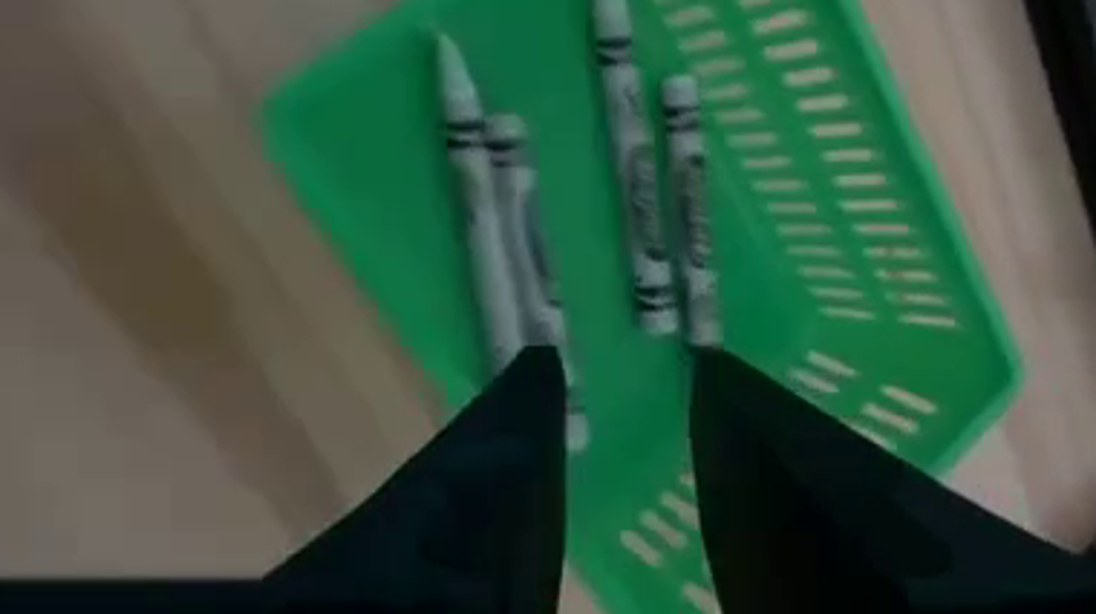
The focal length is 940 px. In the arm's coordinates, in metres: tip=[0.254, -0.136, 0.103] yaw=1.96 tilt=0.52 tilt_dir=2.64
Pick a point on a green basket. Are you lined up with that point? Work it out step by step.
Green basket: pixel (774, 134)
Going straight down, the gripper lands at: (392, 290)
Gap right in the picture ≈ 0.088 m
Gap up in the picture ≈ 0.036 m
Picture right, in the arm's axes = (cos(yaw), sin(yaw)) = (cos(1.96), sin(1.96)) = (-0.379, 0.925)
Picture up, in the arm's axes = (-sin(yaw), cos(yaw)) = (-0.925, -0.379)
Move = gap right · picture right + gap up · picture up = 0.088 · (-0.379, 0.925) + 0.036 · (-0.925, -0.379) = (-0.067, 0.068) m
New position = tip + move = (0.254, -0.136) + (-0.067, 0.068) = (0.187, -0.068) m
Distance to move = √((-0.067)² + 0.068²) = 0.095 m
Lined up (within 0.02 m)? 0.095 ≥ 0.02, so no
